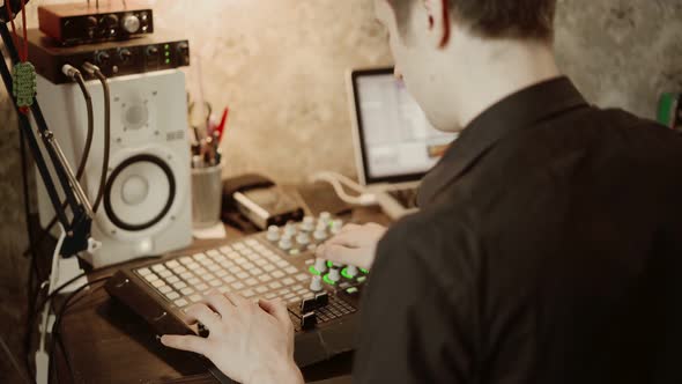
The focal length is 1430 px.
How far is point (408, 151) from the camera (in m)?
2.440
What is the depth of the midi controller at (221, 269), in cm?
206.1
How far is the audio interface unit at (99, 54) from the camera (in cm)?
210.6
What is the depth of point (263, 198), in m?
2.359
